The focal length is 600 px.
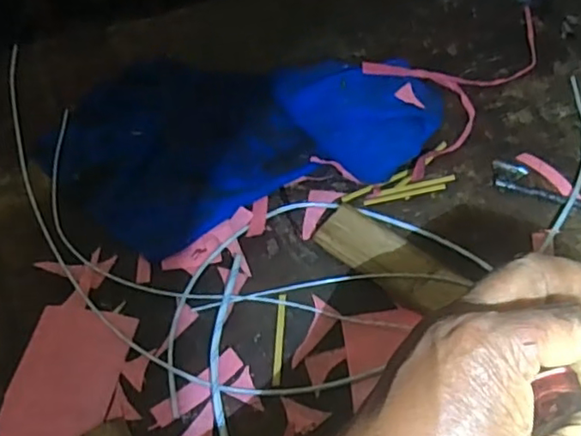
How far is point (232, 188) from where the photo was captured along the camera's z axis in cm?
51.0

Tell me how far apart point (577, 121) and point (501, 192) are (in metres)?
0.125

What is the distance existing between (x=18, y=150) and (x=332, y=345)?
13.16 inches

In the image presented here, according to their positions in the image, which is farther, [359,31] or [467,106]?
[359,31]

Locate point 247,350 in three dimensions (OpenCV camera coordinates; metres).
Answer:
(-0.031, 0.096, 0.434)

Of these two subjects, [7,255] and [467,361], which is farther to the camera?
[7,255]

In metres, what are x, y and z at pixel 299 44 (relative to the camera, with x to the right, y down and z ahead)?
(0.010, -0.185, 0.640)

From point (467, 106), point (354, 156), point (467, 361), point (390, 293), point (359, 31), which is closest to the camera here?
point (467, 361)

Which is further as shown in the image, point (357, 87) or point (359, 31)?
point (359, 31)

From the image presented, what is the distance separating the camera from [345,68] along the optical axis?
0.551 m

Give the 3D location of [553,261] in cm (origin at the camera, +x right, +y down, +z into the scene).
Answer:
(11.5, 1.9, 26.2)

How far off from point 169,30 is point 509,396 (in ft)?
1.791

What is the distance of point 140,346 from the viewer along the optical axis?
0.435 meters

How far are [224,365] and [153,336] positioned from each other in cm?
6.0

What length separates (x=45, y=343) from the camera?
441 millimetres

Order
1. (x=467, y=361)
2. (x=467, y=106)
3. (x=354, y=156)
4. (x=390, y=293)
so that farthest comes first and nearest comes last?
1. (x=467, y=106)
2. (x=354, y=156)
3. (x=390, y=293)
4. (x=467, y=361)

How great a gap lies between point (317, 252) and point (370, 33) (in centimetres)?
29.3

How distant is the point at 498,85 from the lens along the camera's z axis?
23.50 inches

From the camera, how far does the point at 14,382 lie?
1.394 feet

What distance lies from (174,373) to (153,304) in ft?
0.199

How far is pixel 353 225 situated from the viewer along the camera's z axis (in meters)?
0.483

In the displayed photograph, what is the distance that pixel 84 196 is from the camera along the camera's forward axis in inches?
20.19

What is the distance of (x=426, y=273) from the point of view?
0.452m
